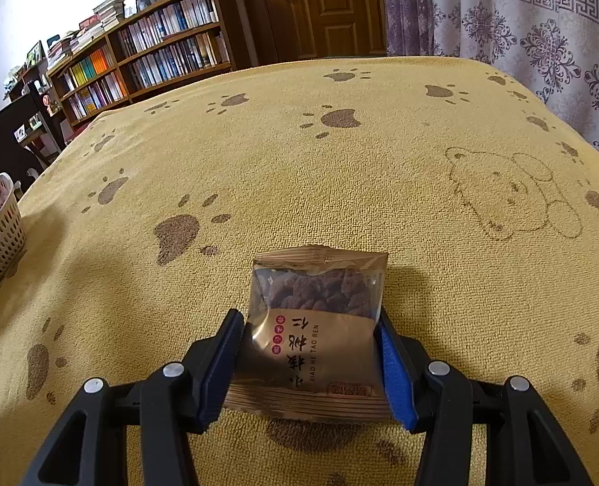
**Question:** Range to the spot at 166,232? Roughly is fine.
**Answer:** about 19 cm

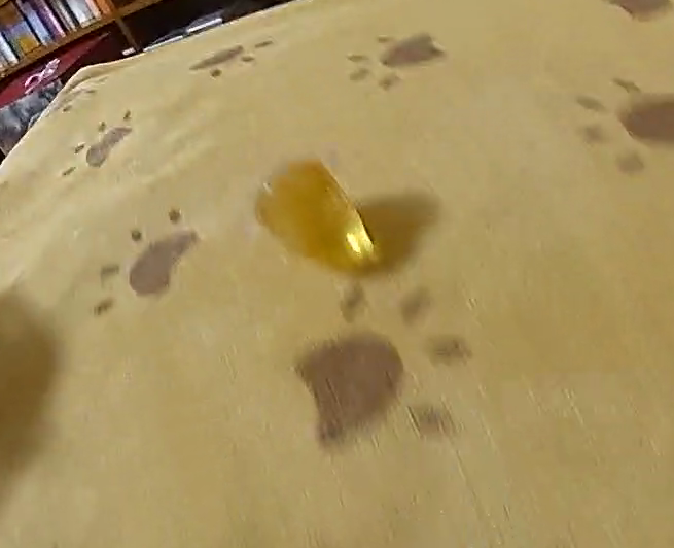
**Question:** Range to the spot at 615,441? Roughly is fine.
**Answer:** about 16 cm

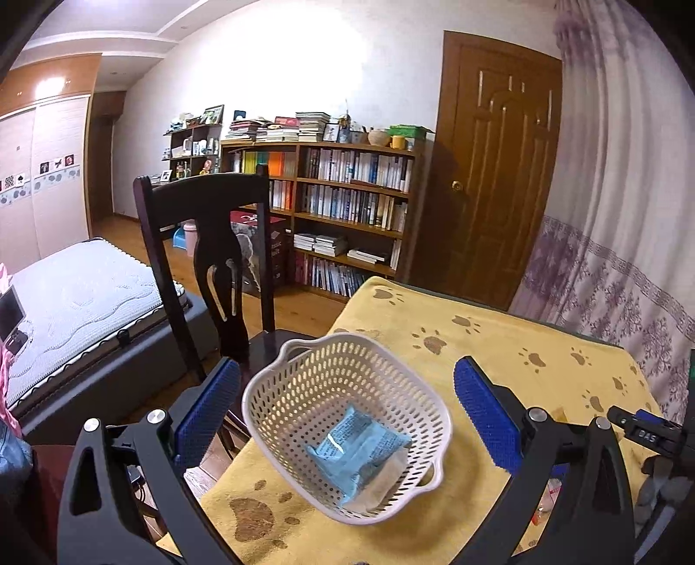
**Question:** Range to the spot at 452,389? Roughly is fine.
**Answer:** about 33 cm

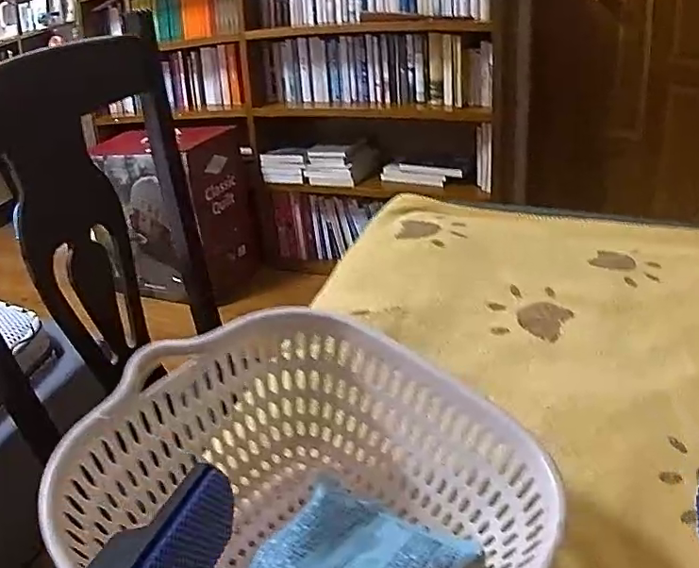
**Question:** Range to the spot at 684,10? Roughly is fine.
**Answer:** about 134 cm

